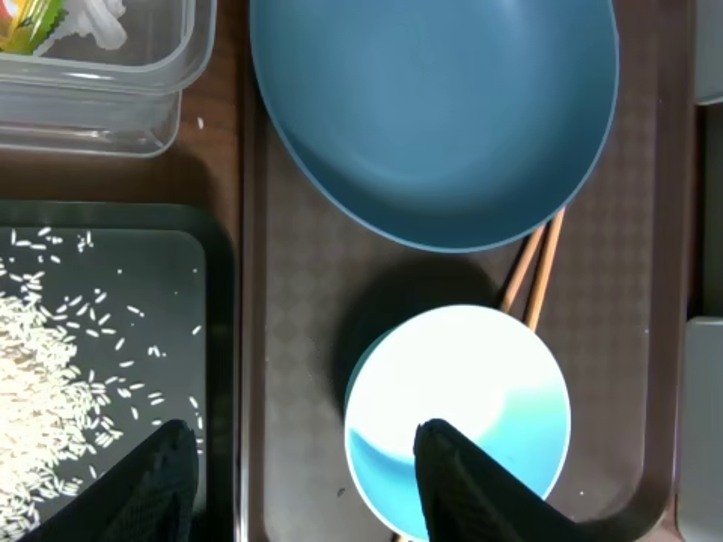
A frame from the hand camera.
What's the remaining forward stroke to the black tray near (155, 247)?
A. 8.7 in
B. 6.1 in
B
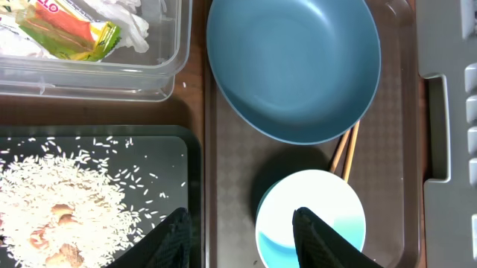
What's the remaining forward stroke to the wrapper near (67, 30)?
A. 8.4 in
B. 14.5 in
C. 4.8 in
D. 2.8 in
C
